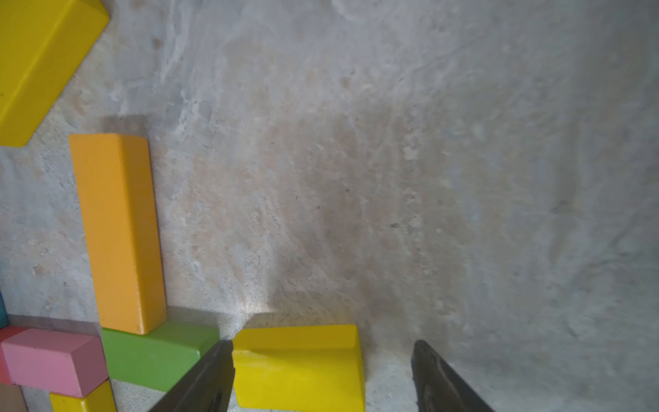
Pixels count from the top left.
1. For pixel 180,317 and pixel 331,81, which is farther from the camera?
pixel 180,317
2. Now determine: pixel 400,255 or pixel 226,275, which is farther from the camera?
pixel 226,275
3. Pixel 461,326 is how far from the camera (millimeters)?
96 millimetres
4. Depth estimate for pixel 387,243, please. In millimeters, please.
97 millimetres
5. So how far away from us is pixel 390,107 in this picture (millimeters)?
89 millimetres
